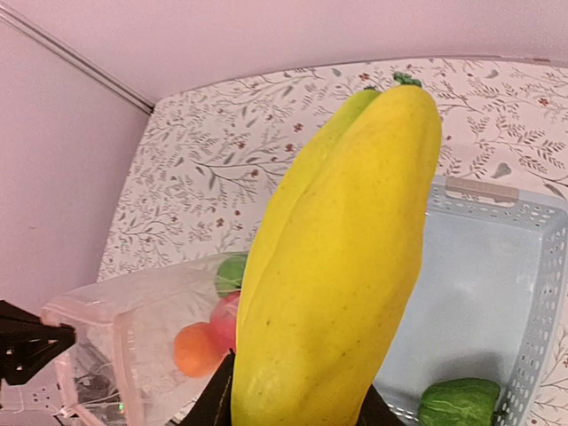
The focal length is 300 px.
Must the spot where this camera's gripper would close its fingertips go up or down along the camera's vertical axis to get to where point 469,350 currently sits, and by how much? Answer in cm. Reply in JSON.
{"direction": "down", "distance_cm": 10.8}

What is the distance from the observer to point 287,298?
0.209 feet

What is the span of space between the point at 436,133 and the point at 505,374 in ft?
1.120

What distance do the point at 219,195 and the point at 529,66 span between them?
1.859 ft

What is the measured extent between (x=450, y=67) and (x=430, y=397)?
45.3 cm

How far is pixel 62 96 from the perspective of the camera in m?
0.596

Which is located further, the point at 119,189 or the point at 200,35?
the point at 119,189

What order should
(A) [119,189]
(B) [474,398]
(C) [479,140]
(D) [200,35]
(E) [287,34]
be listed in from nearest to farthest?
(B) [474,398], (C) [479,140], (E) [287,34], (D) [200,35], (A) [119,189]

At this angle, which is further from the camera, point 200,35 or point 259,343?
point 200,35

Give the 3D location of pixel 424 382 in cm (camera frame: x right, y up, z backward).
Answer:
(16.4, -20.2, -29.1)

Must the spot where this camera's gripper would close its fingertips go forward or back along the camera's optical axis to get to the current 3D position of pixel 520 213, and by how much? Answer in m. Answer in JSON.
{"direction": "forward", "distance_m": 0.169}

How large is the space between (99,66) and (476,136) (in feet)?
2.835

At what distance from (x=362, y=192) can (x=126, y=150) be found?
890 millimetres

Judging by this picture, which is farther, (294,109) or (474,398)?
(294,109)

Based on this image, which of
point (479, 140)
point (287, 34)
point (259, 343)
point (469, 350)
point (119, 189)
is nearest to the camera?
point (259, 343)

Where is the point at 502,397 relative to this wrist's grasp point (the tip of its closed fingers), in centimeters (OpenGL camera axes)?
(23.9, -15.3, -13.6)

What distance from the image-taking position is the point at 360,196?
6.6 cm

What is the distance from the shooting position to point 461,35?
36.2cm

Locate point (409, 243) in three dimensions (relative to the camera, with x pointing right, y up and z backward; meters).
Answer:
(0.029, -0.008, -0.068)

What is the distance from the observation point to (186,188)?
0.574 meters

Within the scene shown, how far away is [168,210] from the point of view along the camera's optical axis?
582 millimetres

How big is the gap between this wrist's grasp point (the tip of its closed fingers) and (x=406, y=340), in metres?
0.285

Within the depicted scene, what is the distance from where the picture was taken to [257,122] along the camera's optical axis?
1.754 ft

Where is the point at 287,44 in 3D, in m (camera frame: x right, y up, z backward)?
(0.003, 0.310, -0.506)

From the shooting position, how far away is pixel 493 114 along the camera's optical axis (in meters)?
0.338

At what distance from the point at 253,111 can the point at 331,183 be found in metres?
0.518

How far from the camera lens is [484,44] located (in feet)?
1.184
